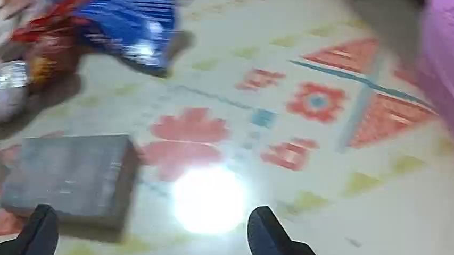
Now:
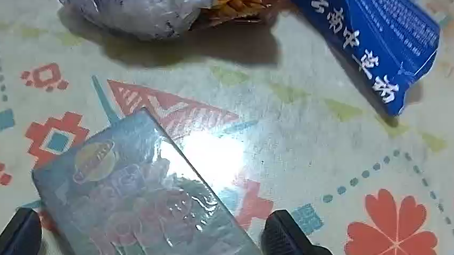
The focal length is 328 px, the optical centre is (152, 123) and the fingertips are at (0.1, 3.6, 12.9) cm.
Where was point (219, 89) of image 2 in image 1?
[53, 122]
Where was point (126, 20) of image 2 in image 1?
out of view
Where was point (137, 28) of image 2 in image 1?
out of view
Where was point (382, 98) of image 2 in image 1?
[147, 65]
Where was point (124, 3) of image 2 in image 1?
out of view
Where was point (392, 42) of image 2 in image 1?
[146, 28]
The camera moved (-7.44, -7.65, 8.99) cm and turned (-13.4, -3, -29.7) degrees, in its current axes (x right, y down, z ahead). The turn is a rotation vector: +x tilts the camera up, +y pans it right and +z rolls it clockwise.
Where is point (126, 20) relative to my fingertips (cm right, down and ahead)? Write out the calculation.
In image 1: out of view, so can't triangulate
Depth by eye ≈ 15.9 cm
Right of the camera ≈ -1.3 cm
Down from the camera ≈ -5.2 cm
Offset = (right, down, depth) - fingertips = (-1.3, -5.2, 15.9) - (0.1, 3.6, 12.9) = (-1.4, -8.8, 3.0) cm
Would closing now pinch that exact spot? no
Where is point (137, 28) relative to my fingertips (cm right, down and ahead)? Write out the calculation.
In image 1: out of view, so can't triangulate
Depth by eye ≈ 16.0 cm
Right of the camera ≈ -0.8 cm
Down from the camera ≈ -4.8 cm
Offset = (right, down, depth) - fingertips = (-0.8, -4.8, 16.0) - (0.1, 3.6, 12.9) = (-0.9, -8.4, 3.1) cm
Would closing now pinch that exact spot? no
